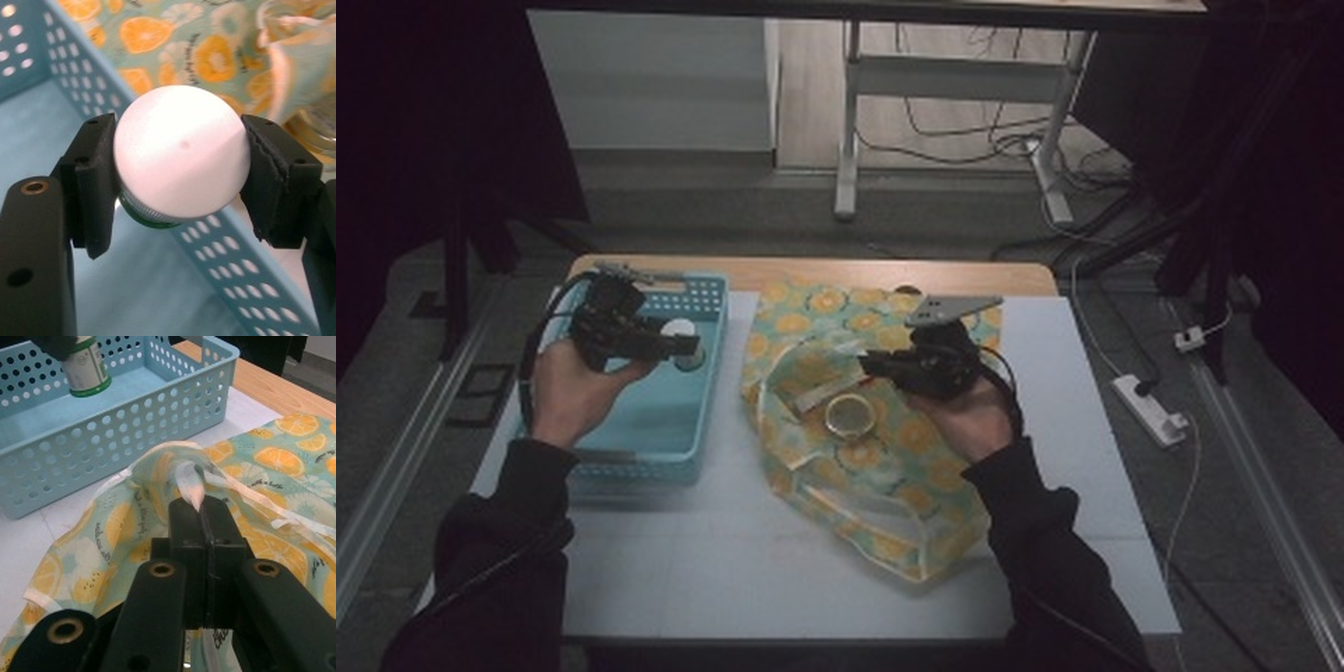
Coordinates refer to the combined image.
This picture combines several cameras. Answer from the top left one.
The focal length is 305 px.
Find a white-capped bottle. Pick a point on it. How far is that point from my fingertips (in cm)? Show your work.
Where the fingertips would meet: pixel (170, 155), depth ≈ 10.8 cm
White-capped bottle: pixel (180, 171), depth ≈ 7.9 cm
Ahead = object depth - fingertip depth = 7.9 - 10.8 = -2.9 cm
Right of the fingertips ≈ 0.2 cm
Down from the fingertips ≈ 0.6 cm
Straight-line distance = sqrt(ahead^2 + right^2 + down^2) = sqrt((-2.9)^2 + 0.2^2 + 0.6^2) = 3.0 cm
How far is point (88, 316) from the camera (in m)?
0.196
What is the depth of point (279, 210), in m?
0.069
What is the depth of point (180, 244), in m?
0.221
